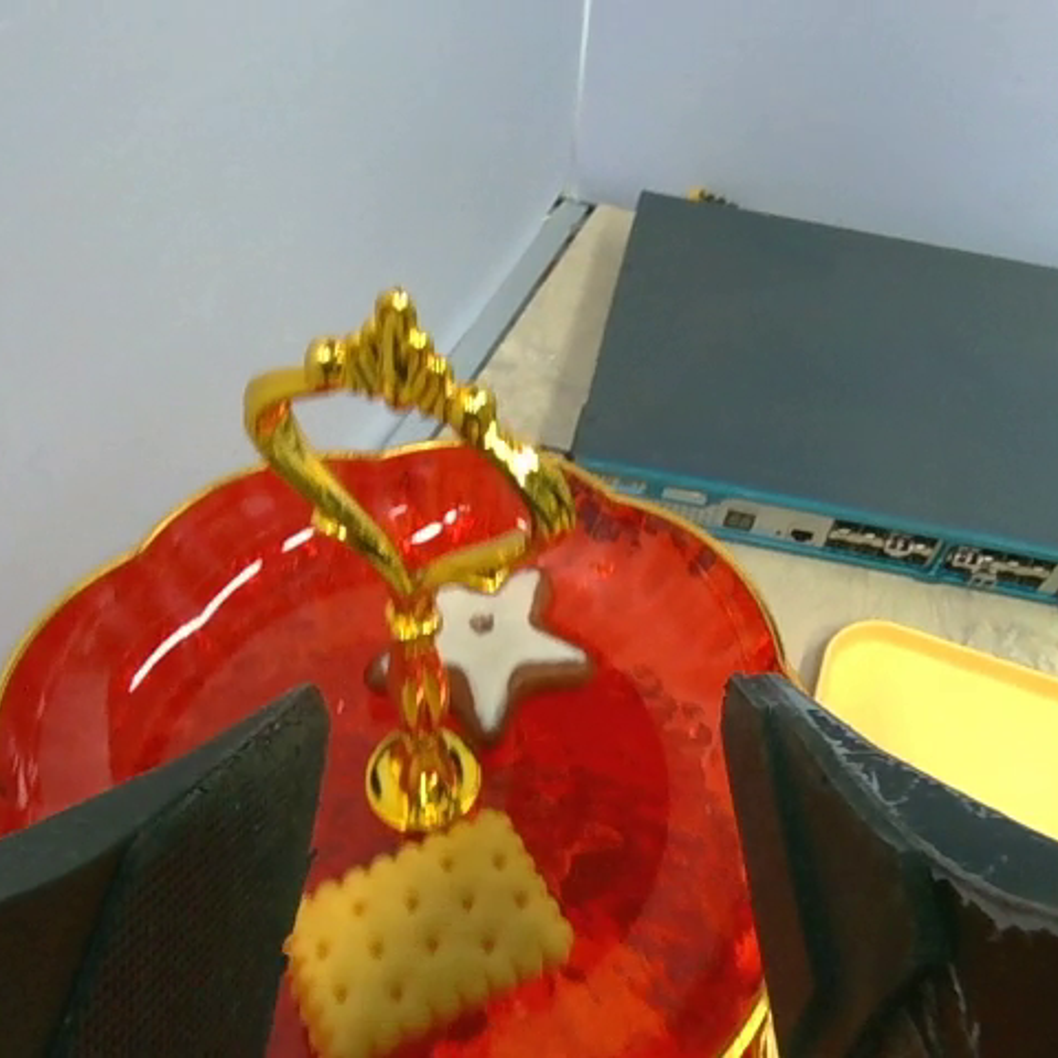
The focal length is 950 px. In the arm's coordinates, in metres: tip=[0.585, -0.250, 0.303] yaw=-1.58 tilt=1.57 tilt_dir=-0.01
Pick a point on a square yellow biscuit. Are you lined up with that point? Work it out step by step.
Square yellow biscuit: at (435, 926)
Going straight down, the gripper lands at: (529, 837)
Offset right in the image ~ -0.016 m
Offset up in the image ~ -0.019 m
Image right, in the arm's axes = (cos(yaw), sin(yaw)) = (cos(-1.58), sin(-1.58)) = (-0.009, -1.000)
Image up, in the arm's axes = (-sin(yaw), cos(yaw)) = (1.000, -0.009)
Move = offset right * image right + offset up * image up = -0.016 * (-0.009, -1.000) + (-0.019) * (1.000, -0.009) = (-0.019, 0.016) m
New position = tip + move = (0.585, -0.250) + (-0.019, 0.016) = (0.566, -0.234) m
Distance to move = sqrt((-0.019)**2 + 0.016**2) = 0.025 m
Lined up (within 0.02 m)? 0.025 >= 0.02, so no
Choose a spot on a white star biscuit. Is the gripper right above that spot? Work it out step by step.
White star biscuit: at (508, 660)
Going straight down, the gripper lands at: (529, 837)
Offset right in the image ~ -0.006 m
Offset up in the image ~ 0.039 m
Image right, in the arm's axes = (cos(yaw), sin(yaw)) = (cos(-1.58), sin(-1.58)) = (-0.009, -1.000)
Image up, in the arm's axes = (-sin(yaw), cos(yaw)) = (1.000, -0.009)
Move = offset right * image right + offset up * image up = -0.006 * (-0.009, -1.000) + 0.039 * (1.000, -0.009) = (0.039, 0.006) m
New position = tip + move = (0.585, -0.250) + (0.039, 0.006) = (0.624, -0.244) m
Distance to move = sqrt(0.039**2 + 0.006**2) = 0.039 m
Lined up (within 0.02 m)? 0.039 >= 0.02, so no
